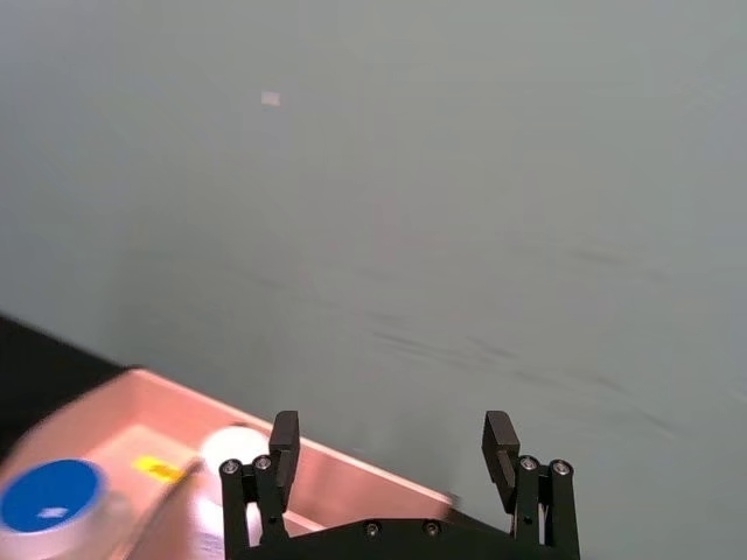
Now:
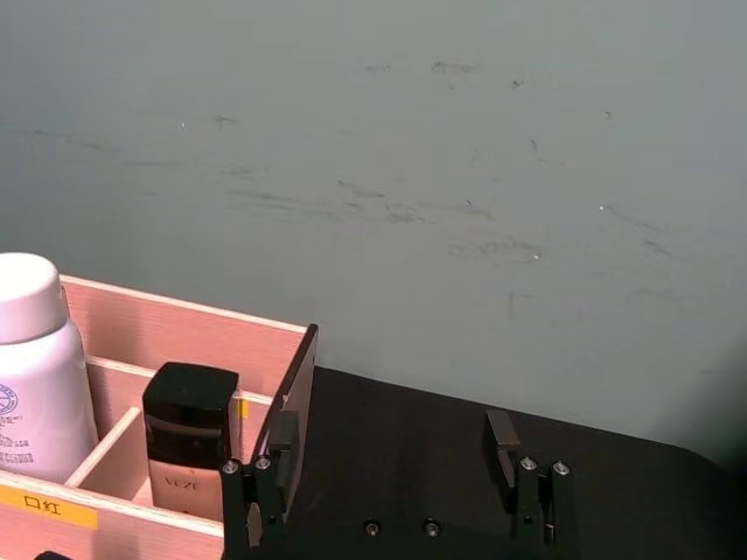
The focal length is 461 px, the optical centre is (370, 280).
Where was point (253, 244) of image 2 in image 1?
[385, 378]
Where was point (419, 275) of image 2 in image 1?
[537, 429]
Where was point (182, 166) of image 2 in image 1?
[334, 307]
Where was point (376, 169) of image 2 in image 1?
[506, 332]
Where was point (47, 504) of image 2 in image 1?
out of view
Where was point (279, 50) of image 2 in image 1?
[432, 230]
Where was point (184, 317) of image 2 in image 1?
[340, 464]
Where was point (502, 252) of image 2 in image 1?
[623, 420]
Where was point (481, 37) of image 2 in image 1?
[615, 237]
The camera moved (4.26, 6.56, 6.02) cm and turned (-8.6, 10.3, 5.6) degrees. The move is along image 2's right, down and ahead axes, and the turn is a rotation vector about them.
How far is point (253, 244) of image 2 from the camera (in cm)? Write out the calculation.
In image 1: (385, 378)
Lens distortion: small
Corrected for the turn = (385, 378) rotated by (8.6, -10.3, -5.6) degrees = (308, 310)
Disparity in y = 310 - 244 = 66 px
Pixels from centre = 310 - 280 = 30 px
Depth = (focal length × move down - pixels from centre × move ahead) / disparity = (461 × 6.56 - 30 × 6.02) / 66 = (3024.16 - 180.6) / 66 = 2843.56 / 66 = 43.1 cm
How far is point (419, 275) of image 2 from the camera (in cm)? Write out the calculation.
In image 1: (537, 429)
Lens distortion: small
Corrected for the turn = (537, 429) rotated by (8.6, -10.3, -5.6) degrees = (453, 339)
Disparity in y = 339 - 275 = 64 px
Pixels from centre = 339 - 280 = 59 px
Depth = (focal length × move down - pixels from centre × move ahead) / disparity = (461 × 6.56 - 59 × 6.02) / 64 = (3024.16 - 355.18) / 64 = 2668.98 / 64 = 41.7 cm
